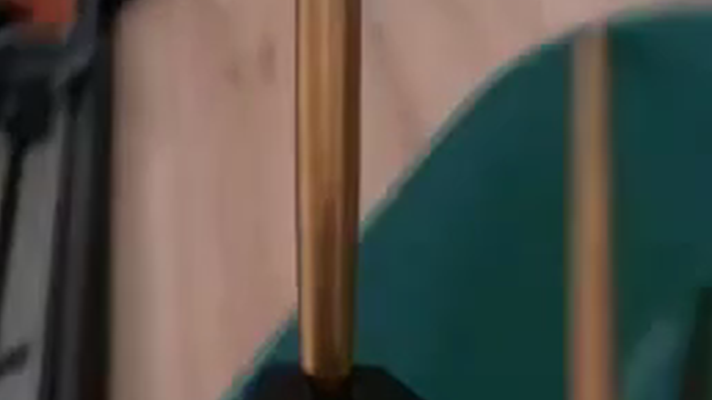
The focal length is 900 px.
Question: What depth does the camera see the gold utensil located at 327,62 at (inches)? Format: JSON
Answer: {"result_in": 4.1}

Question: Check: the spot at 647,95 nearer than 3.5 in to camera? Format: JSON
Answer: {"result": false}

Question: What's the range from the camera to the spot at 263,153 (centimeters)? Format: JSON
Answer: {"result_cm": 34.8}

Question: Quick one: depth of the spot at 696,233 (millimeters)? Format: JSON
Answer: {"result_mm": 199}

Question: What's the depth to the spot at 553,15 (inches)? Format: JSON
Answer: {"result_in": 12.4}

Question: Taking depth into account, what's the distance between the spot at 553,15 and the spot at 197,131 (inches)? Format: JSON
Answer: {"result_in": 6.0}

